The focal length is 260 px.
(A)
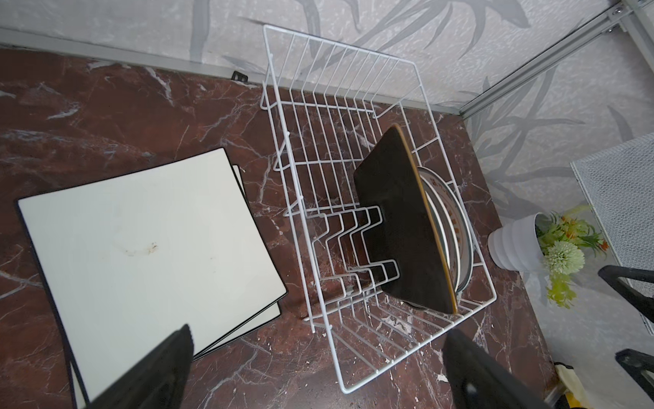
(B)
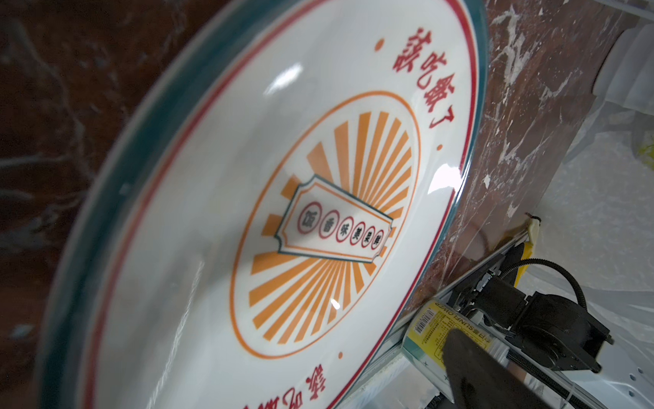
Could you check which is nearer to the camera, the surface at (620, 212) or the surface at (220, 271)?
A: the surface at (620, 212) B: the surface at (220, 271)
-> B
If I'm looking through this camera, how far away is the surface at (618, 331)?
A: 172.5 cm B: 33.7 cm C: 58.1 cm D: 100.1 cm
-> C
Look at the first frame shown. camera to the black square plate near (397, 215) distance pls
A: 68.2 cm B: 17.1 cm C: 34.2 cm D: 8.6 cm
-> C
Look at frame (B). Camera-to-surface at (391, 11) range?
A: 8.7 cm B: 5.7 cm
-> A
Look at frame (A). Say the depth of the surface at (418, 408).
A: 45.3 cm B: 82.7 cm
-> A
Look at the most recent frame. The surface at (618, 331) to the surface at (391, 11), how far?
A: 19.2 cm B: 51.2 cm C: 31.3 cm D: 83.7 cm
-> D
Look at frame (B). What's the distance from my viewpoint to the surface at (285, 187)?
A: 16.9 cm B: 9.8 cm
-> B
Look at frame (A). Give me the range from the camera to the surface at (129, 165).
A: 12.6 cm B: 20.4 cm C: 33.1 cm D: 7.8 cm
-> C
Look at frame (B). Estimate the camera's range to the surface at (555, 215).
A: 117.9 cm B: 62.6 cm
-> B
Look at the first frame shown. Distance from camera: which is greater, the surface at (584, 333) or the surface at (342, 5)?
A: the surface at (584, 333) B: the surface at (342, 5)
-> A
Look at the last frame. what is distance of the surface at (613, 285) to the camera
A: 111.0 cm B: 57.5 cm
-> B
